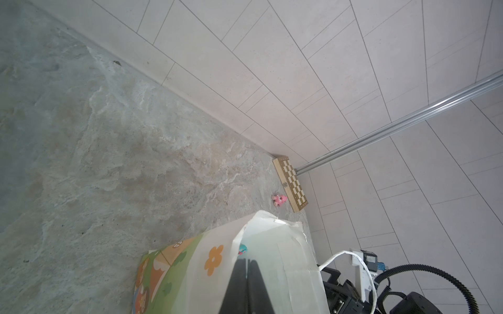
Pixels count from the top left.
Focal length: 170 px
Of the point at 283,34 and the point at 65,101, the point at 65,101 is lower.
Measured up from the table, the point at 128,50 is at 2 centimeters.
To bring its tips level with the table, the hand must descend 30 centimeters.
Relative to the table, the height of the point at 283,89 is 23 centimeters.
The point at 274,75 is 23 centimeters above the table.
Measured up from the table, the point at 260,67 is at 22 centimeters.
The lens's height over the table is 37 centimeters.
